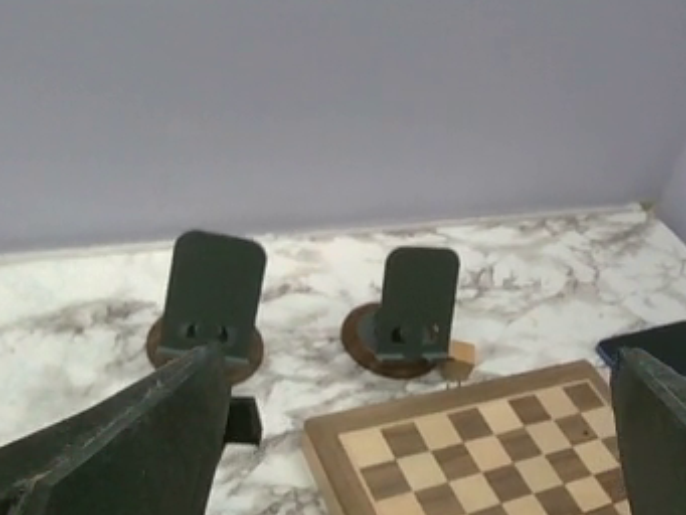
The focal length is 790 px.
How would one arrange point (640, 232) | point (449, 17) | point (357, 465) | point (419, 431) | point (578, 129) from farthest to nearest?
point (640, 232)
point (578, 129)
point (449, 17)
point (419, 431)
point (357, 465)

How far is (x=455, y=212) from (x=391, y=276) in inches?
10.97

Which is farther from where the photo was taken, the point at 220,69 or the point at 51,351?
the point at 220,69

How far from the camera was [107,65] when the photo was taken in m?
0.648

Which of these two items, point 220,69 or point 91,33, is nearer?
point 91,33

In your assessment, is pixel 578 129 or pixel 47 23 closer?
pixel 47 23

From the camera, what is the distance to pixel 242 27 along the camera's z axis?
0.667m

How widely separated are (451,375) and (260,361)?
0.168 metres

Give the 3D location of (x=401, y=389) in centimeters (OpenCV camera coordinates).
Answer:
(5.2, 11.4, 68.1)

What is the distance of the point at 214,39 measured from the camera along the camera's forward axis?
0.665 metres

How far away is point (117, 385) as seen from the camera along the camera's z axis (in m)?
0.629

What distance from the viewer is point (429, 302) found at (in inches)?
26.25

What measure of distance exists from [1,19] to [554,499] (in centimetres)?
53.7

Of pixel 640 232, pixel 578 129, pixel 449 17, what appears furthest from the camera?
pixel 640 232

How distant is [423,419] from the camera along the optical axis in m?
0.626

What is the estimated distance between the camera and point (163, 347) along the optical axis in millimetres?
620

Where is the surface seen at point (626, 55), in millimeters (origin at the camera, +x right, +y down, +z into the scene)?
(317, -227, 851)

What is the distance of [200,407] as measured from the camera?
0.136 meters

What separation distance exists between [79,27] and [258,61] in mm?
144

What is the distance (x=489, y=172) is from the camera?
0.888m

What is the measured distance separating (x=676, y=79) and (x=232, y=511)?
2.340 feet

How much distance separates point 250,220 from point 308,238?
0.203 feet

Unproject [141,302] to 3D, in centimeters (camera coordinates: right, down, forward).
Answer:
(-17.0, 3.9, 70.3)
